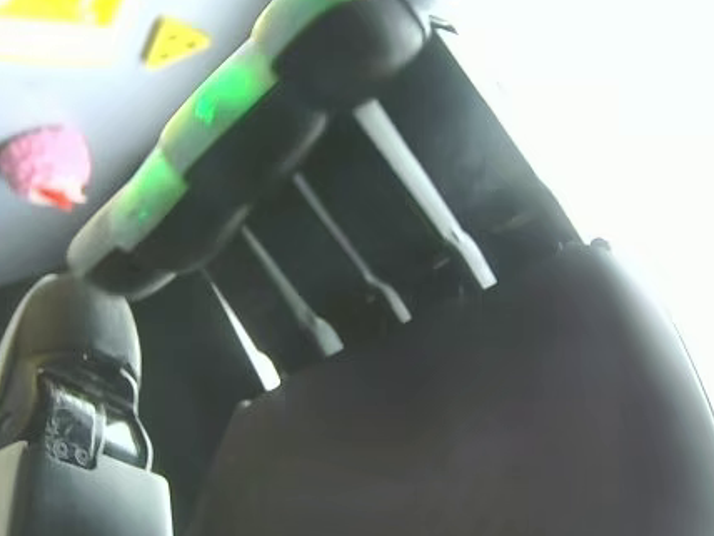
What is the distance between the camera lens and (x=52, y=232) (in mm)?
667

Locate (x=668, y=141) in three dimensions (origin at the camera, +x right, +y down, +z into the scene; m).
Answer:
(0.184, -0.075, 0.328)

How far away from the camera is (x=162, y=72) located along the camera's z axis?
0.447 metres

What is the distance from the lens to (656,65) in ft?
1.015

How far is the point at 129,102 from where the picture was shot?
0.467 m

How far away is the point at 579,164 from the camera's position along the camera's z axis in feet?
1.209

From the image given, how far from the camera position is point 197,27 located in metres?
0.413

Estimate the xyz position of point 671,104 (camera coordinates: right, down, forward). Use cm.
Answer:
(17.9, -9.4, 31.6)

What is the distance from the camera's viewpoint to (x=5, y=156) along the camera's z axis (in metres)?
0.429

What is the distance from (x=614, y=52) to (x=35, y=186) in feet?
1.412

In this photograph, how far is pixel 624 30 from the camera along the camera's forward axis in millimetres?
309

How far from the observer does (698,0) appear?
0.278m

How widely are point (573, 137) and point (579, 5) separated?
8.2 centimetres

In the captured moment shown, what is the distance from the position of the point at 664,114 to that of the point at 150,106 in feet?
1.336

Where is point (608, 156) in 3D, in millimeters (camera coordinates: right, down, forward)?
(160, -72, 354)
